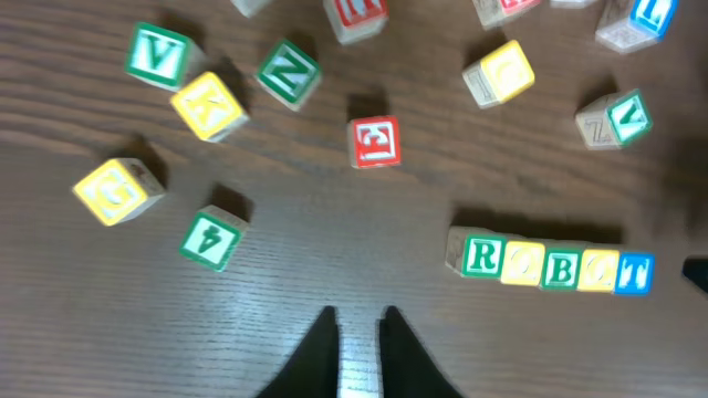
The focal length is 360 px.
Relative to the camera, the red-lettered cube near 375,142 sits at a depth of 22.9 centimeters.
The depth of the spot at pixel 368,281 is 27.0 centimeters.
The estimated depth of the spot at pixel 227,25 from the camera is 23.8 centimeters.
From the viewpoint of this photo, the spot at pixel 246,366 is 26.4 centimeters away.
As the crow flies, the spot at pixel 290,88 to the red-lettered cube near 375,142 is 6.2 centimeters.
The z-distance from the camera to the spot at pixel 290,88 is 21.8 centimeters.
